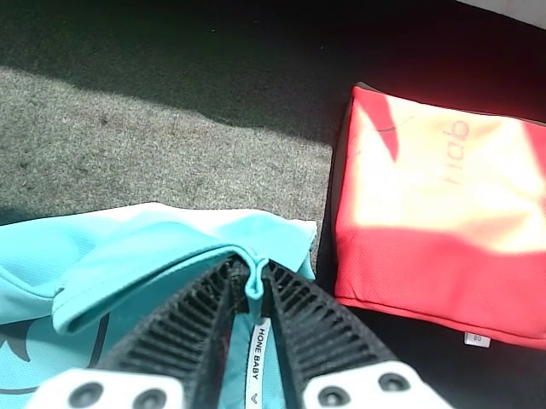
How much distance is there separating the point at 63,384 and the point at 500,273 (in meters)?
0.216

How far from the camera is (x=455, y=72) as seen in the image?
34.2 cm

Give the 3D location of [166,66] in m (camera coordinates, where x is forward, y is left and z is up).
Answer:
(0.286, 0.086, 0.103)

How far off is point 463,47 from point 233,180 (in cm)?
25.1

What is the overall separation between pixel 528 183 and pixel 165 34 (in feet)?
0.901

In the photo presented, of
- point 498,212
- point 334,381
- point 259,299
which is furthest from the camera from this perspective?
point 498,212

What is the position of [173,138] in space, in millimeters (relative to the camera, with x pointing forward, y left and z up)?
(270, 77, 47)

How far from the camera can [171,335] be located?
0.296ft

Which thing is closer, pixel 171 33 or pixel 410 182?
pixel 410 182

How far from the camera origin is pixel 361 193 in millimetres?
226

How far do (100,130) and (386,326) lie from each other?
23.6cm

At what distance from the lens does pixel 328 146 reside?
0.964 feet

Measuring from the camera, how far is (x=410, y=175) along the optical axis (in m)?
0.233

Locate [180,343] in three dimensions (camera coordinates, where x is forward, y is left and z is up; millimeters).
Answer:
(89, 24, -32)

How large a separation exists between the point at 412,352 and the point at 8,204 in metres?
0.276

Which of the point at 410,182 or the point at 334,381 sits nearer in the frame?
the point at 334,381

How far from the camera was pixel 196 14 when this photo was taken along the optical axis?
1.002 ft

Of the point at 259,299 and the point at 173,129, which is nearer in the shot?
the point at 259,299

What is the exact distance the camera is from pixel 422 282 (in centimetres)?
21.1

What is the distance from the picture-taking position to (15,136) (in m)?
0.248

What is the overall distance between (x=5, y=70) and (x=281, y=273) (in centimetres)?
25.9

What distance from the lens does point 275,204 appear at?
271 mm

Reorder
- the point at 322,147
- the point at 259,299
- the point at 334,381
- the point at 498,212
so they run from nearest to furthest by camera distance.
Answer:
the point at 334,381 → the point at 259,299 → the point at 498,212 → the point at 322,147
